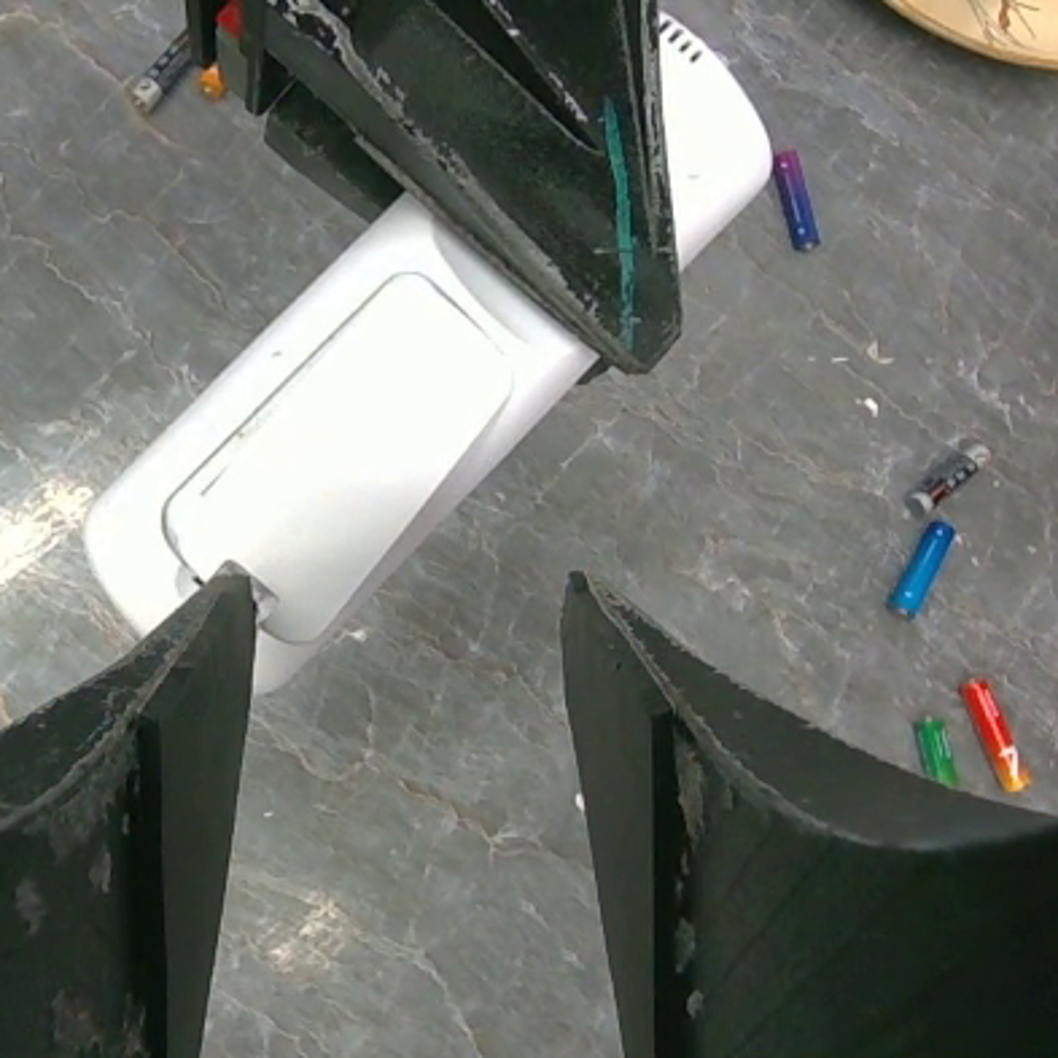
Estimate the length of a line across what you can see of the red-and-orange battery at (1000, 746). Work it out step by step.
True size ≈ 4.3 cm
Opposite edges: (972, 683), (1020, 791)
Size in the image = sqrt((1020 - 972)^2 + (791 - 683)^2) = 118 px
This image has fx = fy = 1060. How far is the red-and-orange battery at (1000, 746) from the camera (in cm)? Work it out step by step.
Distance = focal length * true size / size in the image = 1060 * 4.3 / 118 = 38.6 cm
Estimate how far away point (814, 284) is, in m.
0.444
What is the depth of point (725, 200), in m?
0.190
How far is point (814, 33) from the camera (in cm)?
47.8
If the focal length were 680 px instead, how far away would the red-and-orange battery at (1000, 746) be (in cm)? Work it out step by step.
Distance = focal length * true size / size in the image = 680 * 4.3 / 118 = 24.8 cm
